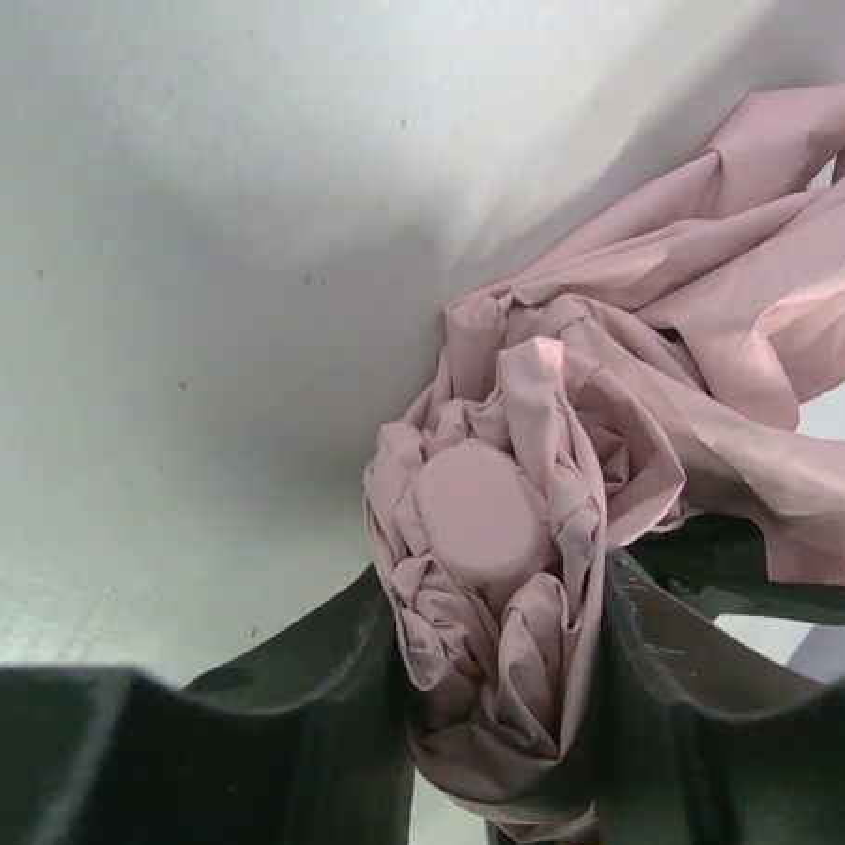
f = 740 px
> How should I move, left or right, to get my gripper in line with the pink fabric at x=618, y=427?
Right.
